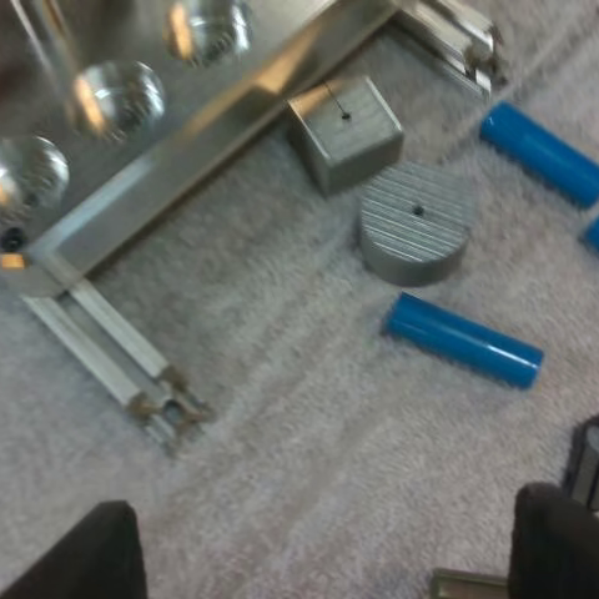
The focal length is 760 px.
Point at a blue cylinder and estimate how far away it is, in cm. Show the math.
Location: (583, 180)
Endpoints: (534, 172), (557, 139)
Span in pixels = √((557 - 534)² + (172 - 139)²) = 40 px
Physical span ≈ 1.7 cm
Depth = focal length × physical span / span in pixels = 760 × 1.7 / 40 = 32.3 cm
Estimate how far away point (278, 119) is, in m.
0.38
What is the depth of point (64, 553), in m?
0.09
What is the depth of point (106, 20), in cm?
33.4
